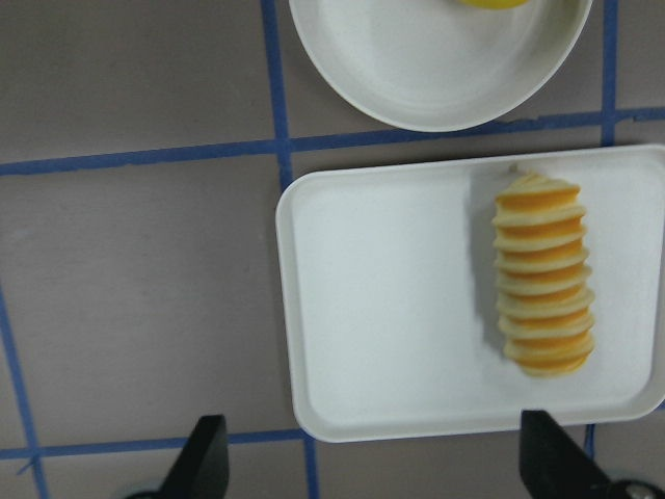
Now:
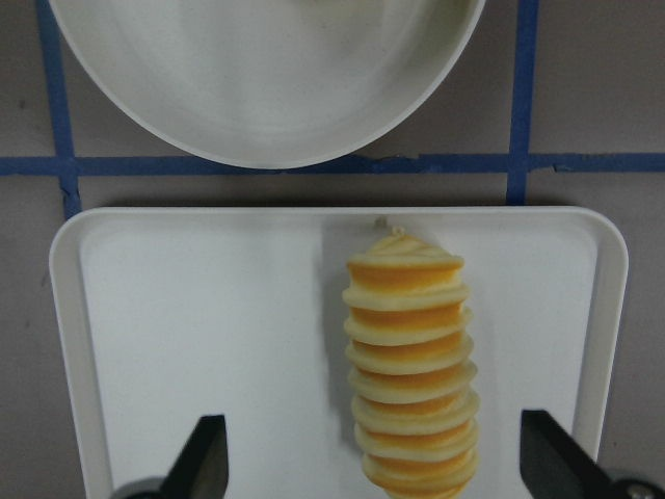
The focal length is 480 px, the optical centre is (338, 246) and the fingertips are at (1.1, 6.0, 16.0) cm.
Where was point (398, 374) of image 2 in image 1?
[542, 271]
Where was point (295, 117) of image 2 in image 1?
[453, 96]
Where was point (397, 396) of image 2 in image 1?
[541, 288]
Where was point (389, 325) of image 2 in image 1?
[535, 236]
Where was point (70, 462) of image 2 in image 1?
[277, 383]
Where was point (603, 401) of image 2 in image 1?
out of view
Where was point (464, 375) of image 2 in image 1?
[586, 271]
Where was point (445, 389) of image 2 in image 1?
[575, 280]
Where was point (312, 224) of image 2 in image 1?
[463, 173]
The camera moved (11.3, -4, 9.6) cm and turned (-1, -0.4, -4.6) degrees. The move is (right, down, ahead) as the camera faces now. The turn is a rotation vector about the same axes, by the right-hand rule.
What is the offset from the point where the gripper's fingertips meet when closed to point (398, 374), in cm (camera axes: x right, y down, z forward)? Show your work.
In image 1: (542, 271)
Lens distortion: small
Without the rotation = (542, 271) rotated by (1, 0.4, 4.6) degrees = (543, 279)
Shift in x = 543 − 398 = 145 px
Pixels from centre = 543 − 338 = 205 px
Depth = (focal length × move right − pixels from centre × move ahead) ÷ shift = (480 × 11.3 − 205 × 9.6) ÷ 145 = (5424 − 1968) ÷ 145 = 3456 ÷ 145 = 23.8 cm
Right of the camera = (x − centre x) × depth ÷ focal length = (398 − 338) × 23.8 ÷ 480 = 3.0 cm
Down from the camera = (y − centre y) × depth ÷ focal length = (374 − 246) × 23.8 ÷ 480 = 6.3 cm
From the fingertips = (right, down, depth) − fingertips = (3.0, 6.3, 23.8) − (1.1, 6.0, 16.0) = (1.9, 0.3, 7.8) cm
Is that point where the fingertips would close? no
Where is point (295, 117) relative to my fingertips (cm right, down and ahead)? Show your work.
In image 1: (453, 96)
Lens distortion: small
Without the rotation = (453, 96) rotated by (1, 0.4, 4.6) degrees = (469, 96)
Shift in x = 469 − 295 = 174 px
Pixels from centre = 469 − 338 = 131 px
Depth = (focal length × move right − pixels from centre × move ahead) ÷ shift = (480 × 11.3 − 131 × 9.6) ÷ 174 = (5424 − 1257.6) ÷ 174 = 4166.4 ÷ 174 = 23.9 cm
Right of the camera = (x − centre x) × depth ÷ focal length = (295 − 338) × 23.9 ÷ 480 = -2.1 cm
Down from the camera = (y − centre y) × depth ÷ focal length = (117 − 246) × 23.9 ÷ 480 = -6.4 cm
From the fingertips = (right, down, depth) − fingertips = (-2.1, -6.4, 23.9) − (1.1, 6.0, 16.0) = (-3.2, -12.4, 7.9) cm
Is that point where the fingertips would close? no
